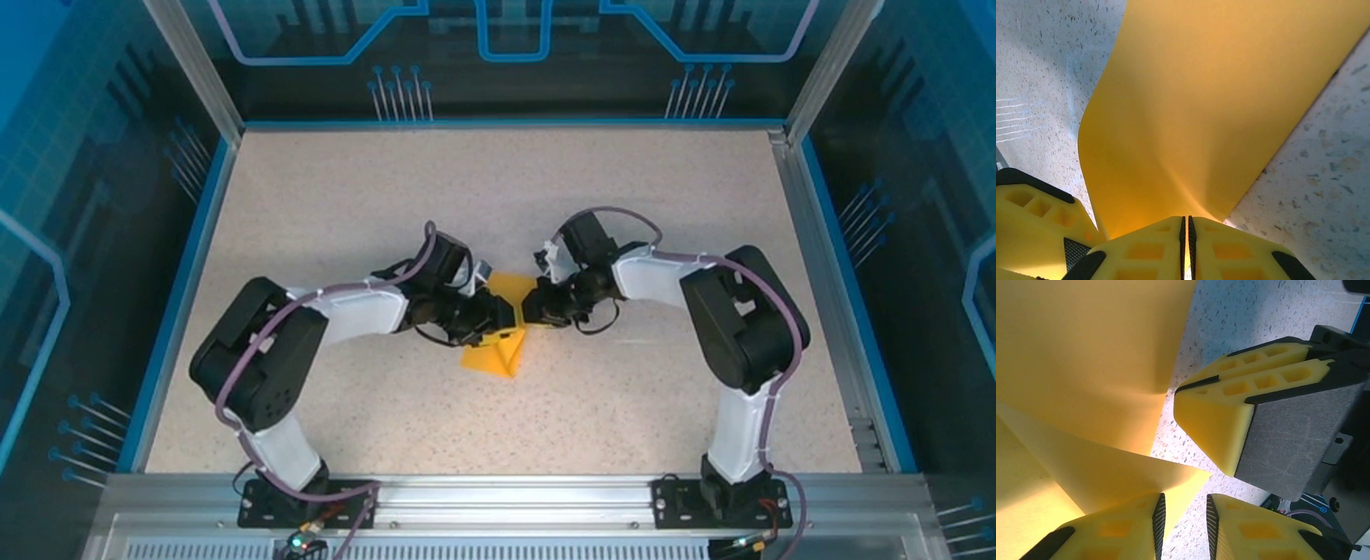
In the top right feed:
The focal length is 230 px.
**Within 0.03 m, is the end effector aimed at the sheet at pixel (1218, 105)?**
No

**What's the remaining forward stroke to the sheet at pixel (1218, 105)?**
0.016 m

